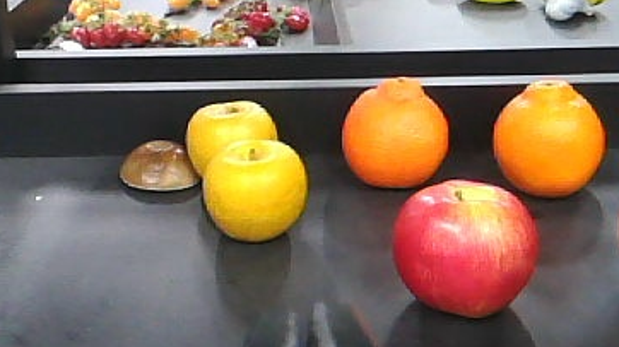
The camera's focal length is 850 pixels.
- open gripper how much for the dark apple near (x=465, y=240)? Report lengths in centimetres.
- To grasp the dark apple near (x=465, y=240), the gripper must open about 9cm.
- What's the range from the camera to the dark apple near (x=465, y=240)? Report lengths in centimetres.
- The dark apple near (x=465, y=240) appears at a camera distance of 54cm.
